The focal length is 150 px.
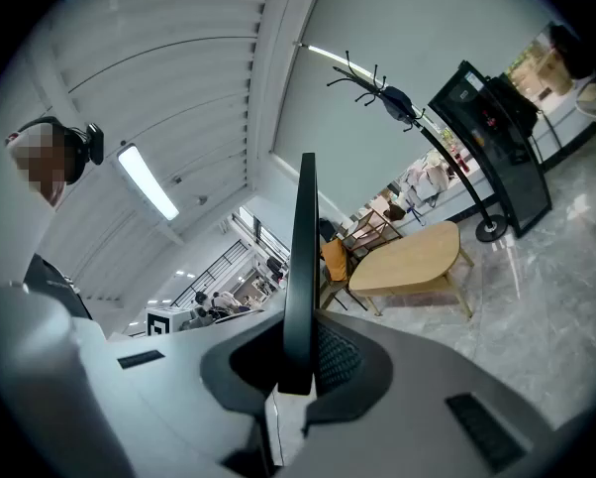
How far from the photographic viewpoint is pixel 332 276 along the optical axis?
74.47 inches

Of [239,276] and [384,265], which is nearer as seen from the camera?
[384,265]

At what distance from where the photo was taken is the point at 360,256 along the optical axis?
2.466 m

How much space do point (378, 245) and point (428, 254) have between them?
4.697 ft

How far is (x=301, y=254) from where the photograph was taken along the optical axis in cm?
10.7

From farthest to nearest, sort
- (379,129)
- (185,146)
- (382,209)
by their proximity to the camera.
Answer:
(382,209)
(185,146)
(379,129)

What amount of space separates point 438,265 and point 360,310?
117.6 centimetres

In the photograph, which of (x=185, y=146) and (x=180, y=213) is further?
(x=180, y=213)

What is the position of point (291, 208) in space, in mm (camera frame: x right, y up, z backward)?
(-132, 615, -3016)

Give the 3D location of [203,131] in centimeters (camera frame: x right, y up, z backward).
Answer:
(-122.9, 138.0, -151.6)

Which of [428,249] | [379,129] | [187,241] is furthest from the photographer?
[187,241]

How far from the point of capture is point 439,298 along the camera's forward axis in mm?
832

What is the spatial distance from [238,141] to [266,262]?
10.037 ft

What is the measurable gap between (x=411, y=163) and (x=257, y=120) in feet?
6.954

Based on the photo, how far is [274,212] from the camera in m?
3.591

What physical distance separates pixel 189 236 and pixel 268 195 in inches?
73.16

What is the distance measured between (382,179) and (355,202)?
0.584 meters

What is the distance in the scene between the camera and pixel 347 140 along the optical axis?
157.6 cm

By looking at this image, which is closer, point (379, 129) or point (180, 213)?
point (379, 129)

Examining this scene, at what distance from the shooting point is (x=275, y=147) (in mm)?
2419

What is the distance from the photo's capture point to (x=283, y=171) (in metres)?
2.489

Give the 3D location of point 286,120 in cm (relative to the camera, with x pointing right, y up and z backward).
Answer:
(-18.1, 175.0, -188.4)

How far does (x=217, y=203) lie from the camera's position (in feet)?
9.693
